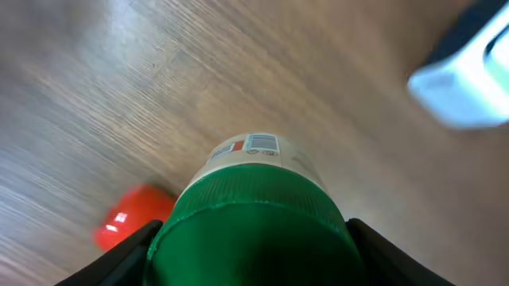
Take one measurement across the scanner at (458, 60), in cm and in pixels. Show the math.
Actual span ≈ 11.9 cm
Edges: (458, 19), (458, 127)
Span in pixels = 127 - 19 = 108 px
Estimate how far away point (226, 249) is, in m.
0.073
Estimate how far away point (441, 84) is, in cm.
24.9
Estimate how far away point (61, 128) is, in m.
0.219
